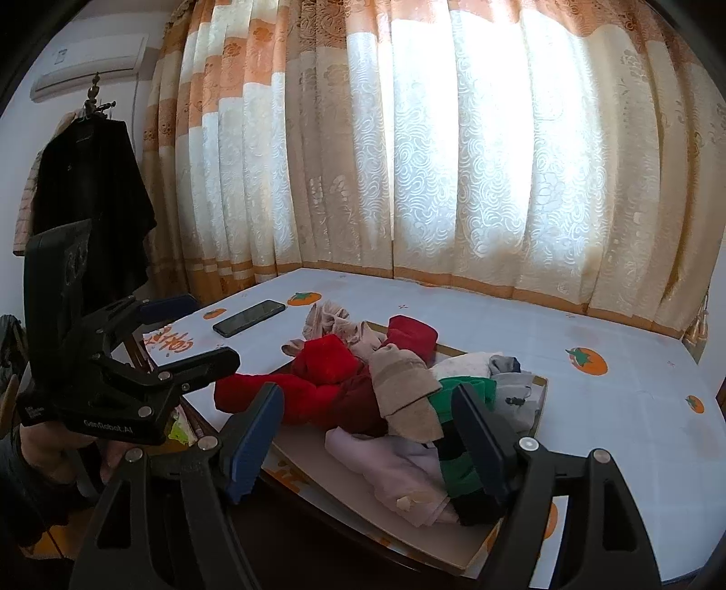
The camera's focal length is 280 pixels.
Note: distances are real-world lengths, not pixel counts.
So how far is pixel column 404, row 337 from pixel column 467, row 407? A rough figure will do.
~26 cm
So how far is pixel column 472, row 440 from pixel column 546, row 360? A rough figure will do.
~36 cm
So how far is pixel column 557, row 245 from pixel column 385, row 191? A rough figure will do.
~43 cm
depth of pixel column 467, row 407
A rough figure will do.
~10 cm
